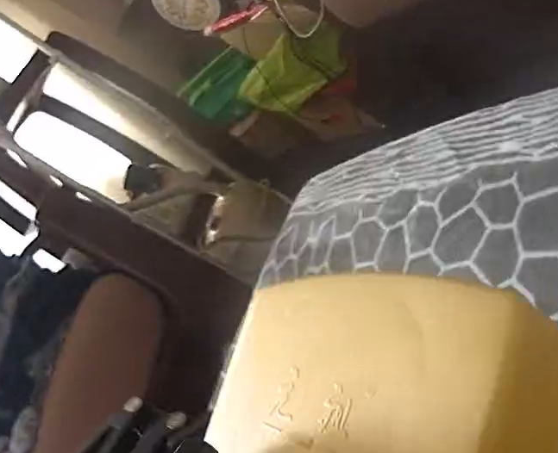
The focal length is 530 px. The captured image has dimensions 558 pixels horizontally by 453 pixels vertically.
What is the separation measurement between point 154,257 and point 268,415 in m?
0.773

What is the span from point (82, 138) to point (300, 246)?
1.249m

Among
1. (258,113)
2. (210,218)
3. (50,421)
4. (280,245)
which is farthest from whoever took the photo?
(258,113)

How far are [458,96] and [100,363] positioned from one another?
2.587 ft

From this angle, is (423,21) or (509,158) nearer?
(509,158)

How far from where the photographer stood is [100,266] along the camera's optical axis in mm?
856

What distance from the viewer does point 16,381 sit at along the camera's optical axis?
2.680 feet

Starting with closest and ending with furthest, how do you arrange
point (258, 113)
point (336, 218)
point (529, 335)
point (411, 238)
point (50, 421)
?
point (529, 335) < point (411, 238) < point (336, 218) < point (50, 421) < point (258, 113)

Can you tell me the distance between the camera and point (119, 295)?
82.4 centimetres

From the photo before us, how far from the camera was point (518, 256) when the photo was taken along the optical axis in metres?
0.231

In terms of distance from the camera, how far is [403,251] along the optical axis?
0.990 feet

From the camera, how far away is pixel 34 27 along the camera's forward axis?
4.723ft

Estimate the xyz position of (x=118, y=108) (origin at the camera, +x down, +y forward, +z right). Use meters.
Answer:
(-0.358, 1.525, -0.491)

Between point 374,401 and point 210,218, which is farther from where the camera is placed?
point 210,218

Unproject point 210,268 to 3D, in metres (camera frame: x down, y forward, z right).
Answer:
(0.069, 0.906, -0.118)

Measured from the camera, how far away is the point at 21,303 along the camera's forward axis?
853 mm

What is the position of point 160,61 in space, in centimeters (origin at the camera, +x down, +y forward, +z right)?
(-54.1, 166.9, -40.6)

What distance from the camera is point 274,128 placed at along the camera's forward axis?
135.2 cm

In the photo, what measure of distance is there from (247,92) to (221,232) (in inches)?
14.33

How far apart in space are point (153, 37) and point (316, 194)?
142.9 cm

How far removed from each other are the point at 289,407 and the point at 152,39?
1723 millimetres

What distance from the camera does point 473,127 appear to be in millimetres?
309

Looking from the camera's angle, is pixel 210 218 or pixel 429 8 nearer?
pixel 429 8
